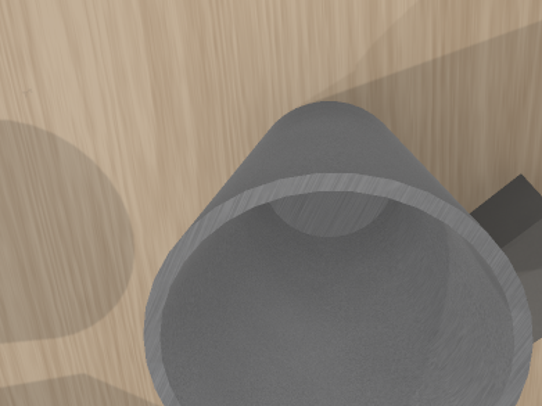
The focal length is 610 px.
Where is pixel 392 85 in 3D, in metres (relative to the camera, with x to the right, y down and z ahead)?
(0.037, -0.035, 0.181)

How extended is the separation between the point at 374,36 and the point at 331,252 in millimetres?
66

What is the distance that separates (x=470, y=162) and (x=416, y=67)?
0.035 m

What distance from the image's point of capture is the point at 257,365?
14.0 centimetres

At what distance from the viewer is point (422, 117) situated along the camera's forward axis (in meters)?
0.184

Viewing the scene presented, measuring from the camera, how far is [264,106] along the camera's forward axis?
187 mm

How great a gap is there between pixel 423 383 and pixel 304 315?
41 millimetres

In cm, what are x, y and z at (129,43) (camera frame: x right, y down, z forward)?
(-4.3, -4.8, 18.3)

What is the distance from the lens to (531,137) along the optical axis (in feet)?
0.604

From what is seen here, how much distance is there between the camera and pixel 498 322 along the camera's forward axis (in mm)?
110

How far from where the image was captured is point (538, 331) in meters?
0.174

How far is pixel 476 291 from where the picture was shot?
0.120 metres

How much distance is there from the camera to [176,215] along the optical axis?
203 millimetres

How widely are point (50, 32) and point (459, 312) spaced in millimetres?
141
